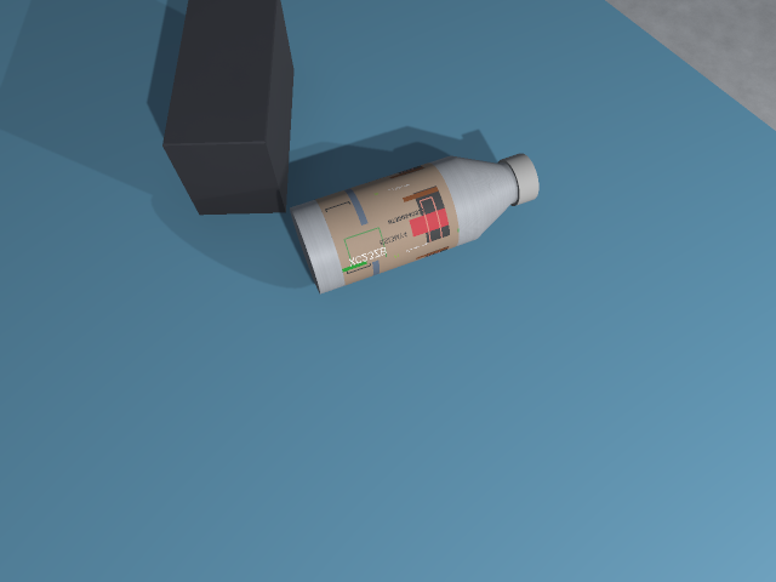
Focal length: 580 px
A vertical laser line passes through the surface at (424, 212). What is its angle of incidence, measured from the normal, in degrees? 33 degrees
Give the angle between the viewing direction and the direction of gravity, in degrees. 26 degrees
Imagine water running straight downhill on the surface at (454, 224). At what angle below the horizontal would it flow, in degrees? 60 degrees
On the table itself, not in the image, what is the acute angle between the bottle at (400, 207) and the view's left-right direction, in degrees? 22 degrees
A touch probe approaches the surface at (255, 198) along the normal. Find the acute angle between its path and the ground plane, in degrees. 0 degrees
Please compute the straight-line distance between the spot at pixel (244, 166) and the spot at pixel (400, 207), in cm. 9.6 centimeters
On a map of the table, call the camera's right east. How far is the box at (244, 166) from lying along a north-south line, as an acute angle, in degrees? 1 degree
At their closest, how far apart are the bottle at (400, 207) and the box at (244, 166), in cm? 2.1 centimeters
